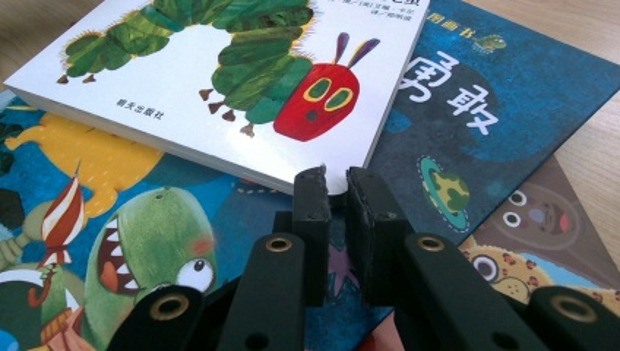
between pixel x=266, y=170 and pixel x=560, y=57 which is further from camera Pixel x=560, y=57.
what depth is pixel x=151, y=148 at 5.6 inches.
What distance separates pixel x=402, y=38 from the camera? 5.3 inches.
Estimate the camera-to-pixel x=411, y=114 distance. 5.3 inches.
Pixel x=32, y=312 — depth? 4.2 inches.
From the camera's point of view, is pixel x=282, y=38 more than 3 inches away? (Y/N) Y.
